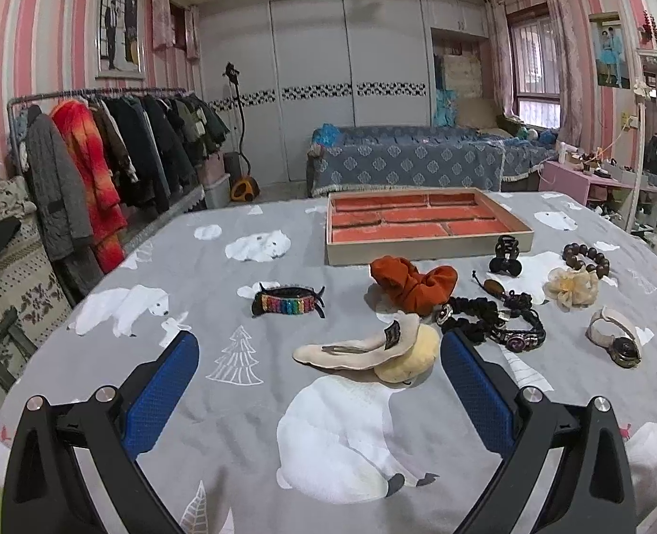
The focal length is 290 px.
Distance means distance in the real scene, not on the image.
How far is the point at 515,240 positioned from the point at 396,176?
149.4 centimetres

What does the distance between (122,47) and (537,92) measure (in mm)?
4293

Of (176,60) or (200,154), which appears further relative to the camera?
(176,60)

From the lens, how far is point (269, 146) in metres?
3.446

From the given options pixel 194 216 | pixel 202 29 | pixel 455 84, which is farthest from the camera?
pixel 455 84

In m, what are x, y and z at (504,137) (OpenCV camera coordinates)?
(2.039, -1.451, 2.691)

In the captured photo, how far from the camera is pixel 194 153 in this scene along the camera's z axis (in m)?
2.084

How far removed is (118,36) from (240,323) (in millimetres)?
2675

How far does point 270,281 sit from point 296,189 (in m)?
3.225

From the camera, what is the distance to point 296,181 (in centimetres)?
369.3

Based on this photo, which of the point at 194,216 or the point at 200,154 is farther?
the point at 200,154

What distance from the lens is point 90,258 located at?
3.236 feet

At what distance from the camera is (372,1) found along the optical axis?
2477 mm

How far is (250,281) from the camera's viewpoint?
38.6 centimetres

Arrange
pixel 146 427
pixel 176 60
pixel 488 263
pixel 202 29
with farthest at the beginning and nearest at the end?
pixel 202 29 > pixel 176 60 > pixel 488 263 > pixel 146 427

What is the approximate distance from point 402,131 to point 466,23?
1916mm

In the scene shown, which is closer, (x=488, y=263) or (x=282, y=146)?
(x=488, y=263)

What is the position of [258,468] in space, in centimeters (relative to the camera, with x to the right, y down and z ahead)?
(-4.7, 14.2, 16.6)

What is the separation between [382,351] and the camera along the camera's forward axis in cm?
22.5

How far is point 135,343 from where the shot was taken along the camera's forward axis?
277 millimetres

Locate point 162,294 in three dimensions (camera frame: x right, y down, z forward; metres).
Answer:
(-0.230, 0.041, 0.362)

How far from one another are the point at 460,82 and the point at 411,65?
73.8cm

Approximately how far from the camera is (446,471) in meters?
0.152
